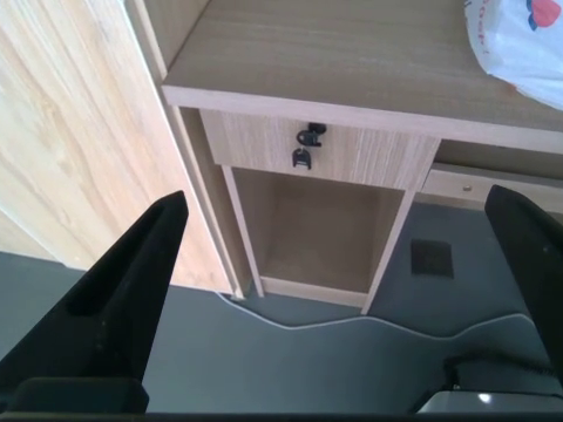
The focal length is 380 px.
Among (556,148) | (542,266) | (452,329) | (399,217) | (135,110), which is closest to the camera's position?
(542,266)

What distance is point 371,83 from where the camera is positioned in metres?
0.397

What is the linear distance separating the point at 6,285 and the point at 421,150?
108.1 cm

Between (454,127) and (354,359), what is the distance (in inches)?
25.44

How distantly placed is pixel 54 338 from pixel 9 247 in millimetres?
1126

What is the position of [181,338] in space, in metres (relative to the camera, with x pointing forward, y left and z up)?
(0.915, 0.236, -0.301)

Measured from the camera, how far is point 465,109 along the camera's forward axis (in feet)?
1.222

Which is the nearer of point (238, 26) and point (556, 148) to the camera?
point (556, 148)

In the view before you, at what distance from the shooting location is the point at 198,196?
58.6 centimetres

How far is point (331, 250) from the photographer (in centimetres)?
88.5

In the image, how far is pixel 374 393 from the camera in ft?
2.693

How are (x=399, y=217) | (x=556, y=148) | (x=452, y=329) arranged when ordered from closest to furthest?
(x=556, y=148)
(x=399, y=217)
(x=452, y=329)

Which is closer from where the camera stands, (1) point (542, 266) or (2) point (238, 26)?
(1) point (542, 266)

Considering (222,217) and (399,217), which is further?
(222,217)

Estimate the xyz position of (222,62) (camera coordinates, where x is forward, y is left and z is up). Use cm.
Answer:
(42.2, 6.4, 16.0)

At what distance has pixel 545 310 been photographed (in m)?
0.094

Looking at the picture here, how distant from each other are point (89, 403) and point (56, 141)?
56.5cm

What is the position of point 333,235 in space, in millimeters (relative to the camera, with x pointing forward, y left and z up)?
(906, -124, -57)

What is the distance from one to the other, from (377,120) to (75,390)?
0.365 m

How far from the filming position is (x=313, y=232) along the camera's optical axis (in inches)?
35.85

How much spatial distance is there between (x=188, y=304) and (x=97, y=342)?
0.929m

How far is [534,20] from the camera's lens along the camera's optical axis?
1.006ft

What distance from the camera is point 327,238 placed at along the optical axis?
90.2 cm
